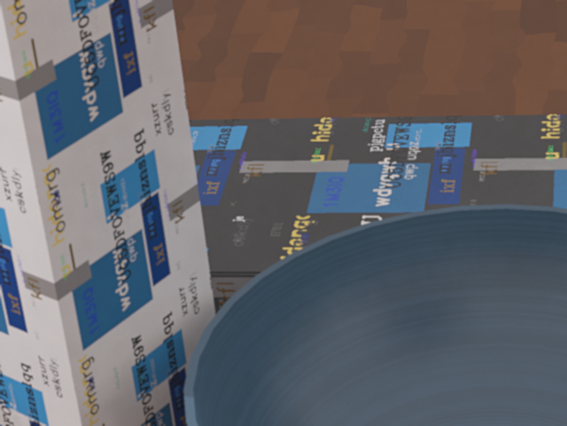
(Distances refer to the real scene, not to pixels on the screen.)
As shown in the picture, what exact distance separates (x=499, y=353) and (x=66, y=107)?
0.201 metres

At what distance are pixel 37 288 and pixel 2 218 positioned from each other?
2.5cm

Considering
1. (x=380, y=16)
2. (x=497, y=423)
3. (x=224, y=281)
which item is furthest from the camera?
(x=380, y=16)

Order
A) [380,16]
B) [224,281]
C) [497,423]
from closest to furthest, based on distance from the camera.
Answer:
[497,423] → [224,281] → [380,16]

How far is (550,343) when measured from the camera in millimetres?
660

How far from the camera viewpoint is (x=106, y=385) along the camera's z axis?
23.63 inches

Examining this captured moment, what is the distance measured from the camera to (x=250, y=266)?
0.715 m

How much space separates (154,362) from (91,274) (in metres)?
0.052

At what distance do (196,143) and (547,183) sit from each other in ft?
0.520

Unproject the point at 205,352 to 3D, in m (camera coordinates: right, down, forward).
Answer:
(-0.026, 0.046, 0.603)

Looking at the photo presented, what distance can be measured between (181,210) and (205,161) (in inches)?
7.26

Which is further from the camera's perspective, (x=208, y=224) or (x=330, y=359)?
(x=208, y=224)

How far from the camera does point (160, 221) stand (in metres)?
0.600

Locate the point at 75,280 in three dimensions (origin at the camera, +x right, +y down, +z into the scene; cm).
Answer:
(-6.5, 2.1, 57.4)

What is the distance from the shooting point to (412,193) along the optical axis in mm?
751

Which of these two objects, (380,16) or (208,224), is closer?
(208,224)

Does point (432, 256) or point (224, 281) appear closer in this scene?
point (432, 256)

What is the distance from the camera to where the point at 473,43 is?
3.012 feet

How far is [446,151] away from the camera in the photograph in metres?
0.778

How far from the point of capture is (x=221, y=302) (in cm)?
72.1

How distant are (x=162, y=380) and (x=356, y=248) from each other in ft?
0.288

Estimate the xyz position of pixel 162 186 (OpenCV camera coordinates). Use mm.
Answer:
(-40, -9, 596)

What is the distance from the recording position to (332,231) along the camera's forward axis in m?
0.732
